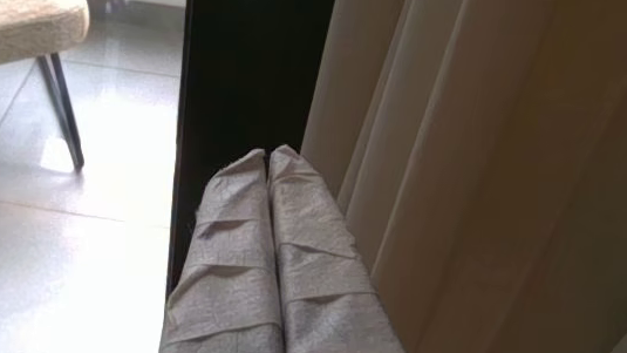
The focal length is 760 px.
- What's the distance from my viewpoint to the spot at x=280, y=128? [centimeters]
- ~58.6cm
- What distance is there between the spot at x=279, y=76 and the spot at x=331, y=89? [centimeters]
- ~5.9cm
- the camera and the spot at x=254, y=115 more than 100cm apart? (Y/N)
- N
- Report the depth value at the spot at x=326, y=1. [centimeters]
- ~52.1cm
